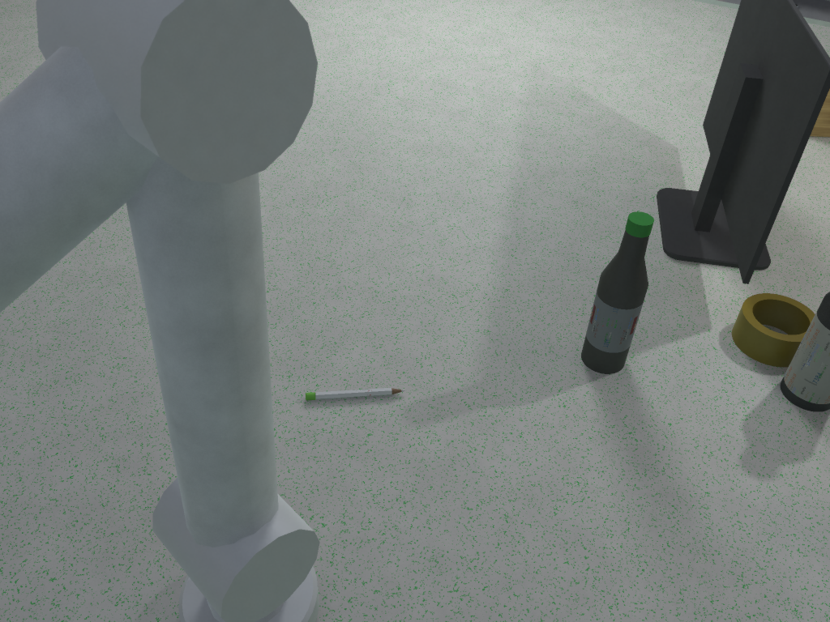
How far does the camera sit from the monitor @ (x=750, y=139)?
=> 43.3 in
How far from the bottle @ (x=618, y=300) is the monitor @ (x=750, y=139)?
=> 15.5 in
I'd like the distance from the camera to the bottle @ (x=618, y=300).
=> 35.9 in
